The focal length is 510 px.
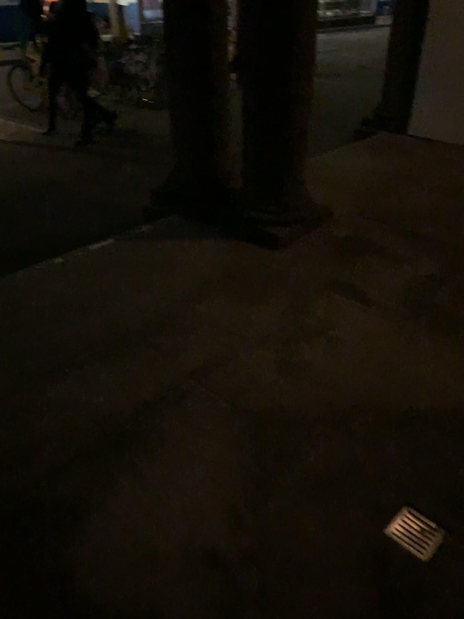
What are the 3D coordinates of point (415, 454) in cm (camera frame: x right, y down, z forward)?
(65, 53, 179)

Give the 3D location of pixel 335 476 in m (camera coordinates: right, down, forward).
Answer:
(0.35, 0.58, 1.71)

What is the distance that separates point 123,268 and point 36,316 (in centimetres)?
61

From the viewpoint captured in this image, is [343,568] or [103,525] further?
[103,525]

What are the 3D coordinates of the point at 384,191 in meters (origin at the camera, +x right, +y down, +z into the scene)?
(1.20, -0.88, 4.00)

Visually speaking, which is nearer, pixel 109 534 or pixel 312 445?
pixel 109 534

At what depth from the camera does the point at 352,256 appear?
3072mm

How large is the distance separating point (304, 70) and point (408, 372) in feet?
5.73

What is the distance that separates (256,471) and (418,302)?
1.38 metres

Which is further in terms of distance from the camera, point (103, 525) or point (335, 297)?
point (335, 297)

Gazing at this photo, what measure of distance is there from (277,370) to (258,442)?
414 millimetres

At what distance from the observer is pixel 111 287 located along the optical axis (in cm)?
279

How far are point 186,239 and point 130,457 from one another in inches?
71.7

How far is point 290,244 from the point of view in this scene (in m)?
3.20

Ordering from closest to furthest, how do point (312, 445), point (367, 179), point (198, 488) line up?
point (198, 488)
point (312, 445)
point (367, 179)

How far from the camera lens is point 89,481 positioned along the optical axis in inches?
66.9

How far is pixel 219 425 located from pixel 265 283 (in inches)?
42.7

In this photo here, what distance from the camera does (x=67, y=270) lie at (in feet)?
9.73

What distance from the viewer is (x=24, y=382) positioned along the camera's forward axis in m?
2.13

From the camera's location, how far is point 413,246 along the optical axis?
319cm

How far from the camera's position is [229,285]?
2791mm

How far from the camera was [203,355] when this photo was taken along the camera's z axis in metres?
2.27

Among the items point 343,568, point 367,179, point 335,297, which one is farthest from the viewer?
point 367,179
